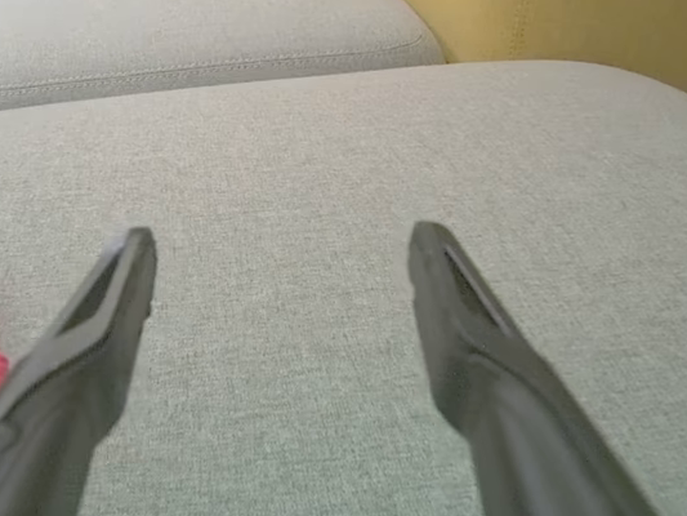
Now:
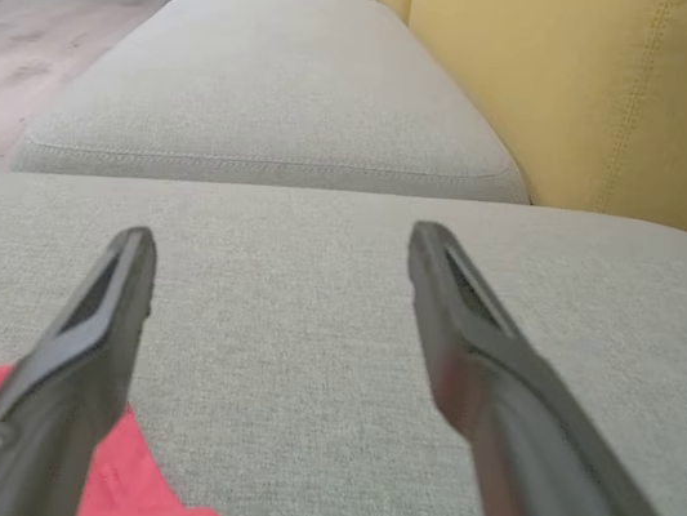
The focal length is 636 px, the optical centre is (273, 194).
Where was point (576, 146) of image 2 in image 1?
[484, 0]
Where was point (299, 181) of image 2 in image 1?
[214, 83]
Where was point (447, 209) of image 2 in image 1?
[357, 79]
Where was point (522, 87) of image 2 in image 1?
out of view
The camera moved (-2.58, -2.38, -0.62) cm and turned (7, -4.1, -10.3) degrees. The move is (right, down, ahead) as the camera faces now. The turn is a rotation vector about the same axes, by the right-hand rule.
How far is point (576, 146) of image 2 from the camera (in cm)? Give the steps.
Match in image 1: (484, 0)
Lens distortion: small
With the camera's turn undone = (484, 0) rotated by (-7, 4.1, 10.3) degrees = (554, 122)
Disparity in y = 122 - 146 = -24 px
Pixels from centre = 122 - 194 = -72 px
Depth = (focal length * move down - pixels from centre * move ahead) / disparity = (636 * (-2.38) - (-72) * (-0.62)) / (-24) = (-1513.68 - 44.64) / (-24) = -1558.32 / (-24) = 64.9 cm
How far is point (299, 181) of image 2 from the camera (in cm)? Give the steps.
Match in image 1: (214, 83)
Lens distortion: small
With the camera's turn undone = (214, 83) rotated by (-7, 4.1, 10.3) degrees = (274, 157)
Disparity in x = 274 - 299 = -25 px
Pixels from centre = 274 - 273 = 1 px
Depth = (focal length * move right - pixels from centre * move ahead) / disparity = (636 * (-2.58) - 1 * (-0.62)) / (-25) = (-1640.88 - (-0.62)) / (-25) = -1640.26 / (-25) = 65.6 cm
